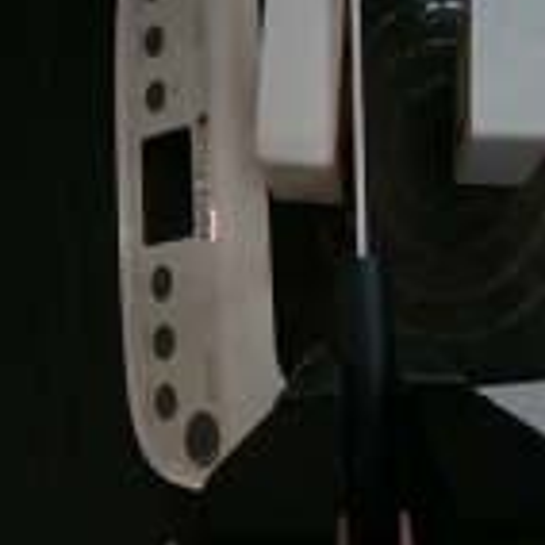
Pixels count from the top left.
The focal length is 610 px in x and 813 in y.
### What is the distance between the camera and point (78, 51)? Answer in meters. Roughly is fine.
0.26 meters

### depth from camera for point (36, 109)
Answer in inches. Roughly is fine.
10 inches

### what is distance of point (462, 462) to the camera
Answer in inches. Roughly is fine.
3 inches

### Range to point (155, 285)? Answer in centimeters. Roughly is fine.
22 centimeters

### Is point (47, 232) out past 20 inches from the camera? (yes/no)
no

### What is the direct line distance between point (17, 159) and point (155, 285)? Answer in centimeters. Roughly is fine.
8 centimeters

